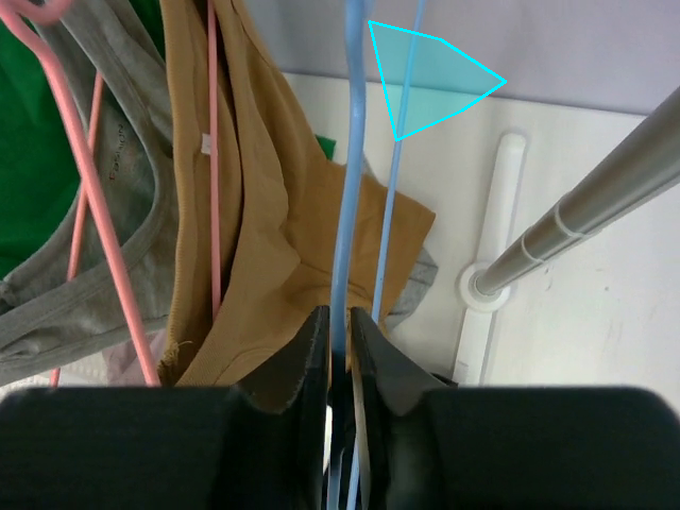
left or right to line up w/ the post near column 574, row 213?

right

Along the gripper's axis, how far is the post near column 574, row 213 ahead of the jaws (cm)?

4.0 cm

